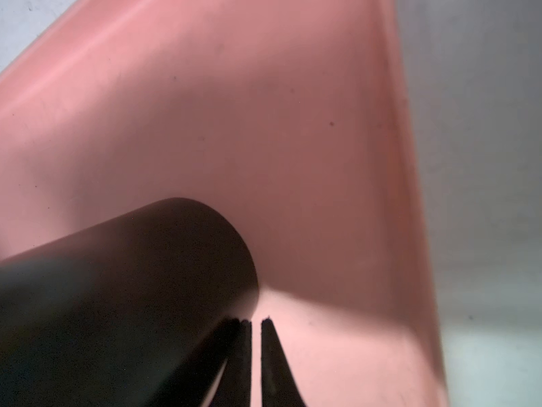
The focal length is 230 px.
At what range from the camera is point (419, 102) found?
7.8 centimetres

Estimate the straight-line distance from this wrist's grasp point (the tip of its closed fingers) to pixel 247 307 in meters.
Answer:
0.01

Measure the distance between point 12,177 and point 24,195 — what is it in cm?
1.5

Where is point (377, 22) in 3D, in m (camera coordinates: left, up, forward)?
(-0.032, 0.052, 0.072)

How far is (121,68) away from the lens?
10.4cm

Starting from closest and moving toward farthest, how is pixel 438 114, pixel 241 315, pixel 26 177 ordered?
1. pixel 438 114
2. pixel 241 315
3. pixel 26 177

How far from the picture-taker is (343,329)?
10.7 cm

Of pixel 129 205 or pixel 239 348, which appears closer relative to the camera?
pixel 239 348

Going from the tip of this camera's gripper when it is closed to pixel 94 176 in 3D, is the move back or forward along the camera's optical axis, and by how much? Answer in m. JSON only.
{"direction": "forward", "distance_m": 0.034}

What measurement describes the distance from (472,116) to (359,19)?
0.149 ft

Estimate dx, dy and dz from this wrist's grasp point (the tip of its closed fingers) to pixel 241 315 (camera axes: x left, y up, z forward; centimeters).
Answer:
(0.7, 0.5, 0.3)

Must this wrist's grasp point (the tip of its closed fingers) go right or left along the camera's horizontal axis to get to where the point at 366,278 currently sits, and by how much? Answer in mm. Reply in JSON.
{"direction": "right", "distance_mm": 45}

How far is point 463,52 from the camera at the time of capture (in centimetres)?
7.2

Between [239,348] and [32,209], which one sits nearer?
[239,348]

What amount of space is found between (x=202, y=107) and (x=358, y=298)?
102 mm

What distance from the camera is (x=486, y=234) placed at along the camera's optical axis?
3.26 inches

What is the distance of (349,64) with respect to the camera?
3.08 inches

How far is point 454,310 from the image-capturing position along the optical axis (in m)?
0.09

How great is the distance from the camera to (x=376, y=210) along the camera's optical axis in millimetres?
89

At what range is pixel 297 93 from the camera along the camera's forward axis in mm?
85

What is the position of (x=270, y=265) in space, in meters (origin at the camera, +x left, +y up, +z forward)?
(0.001, -0.027, 0.110)

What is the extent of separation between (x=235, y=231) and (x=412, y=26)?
0.10m

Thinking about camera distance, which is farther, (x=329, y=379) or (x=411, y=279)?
(x=329, y=379)

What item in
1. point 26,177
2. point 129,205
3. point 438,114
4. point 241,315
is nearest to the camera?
point 438,114

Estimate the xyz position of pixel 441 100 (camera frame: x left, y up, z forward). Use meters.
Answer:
(-0.054, 0.031, 0.076)

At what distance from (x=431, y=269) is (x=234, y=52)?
108 mm
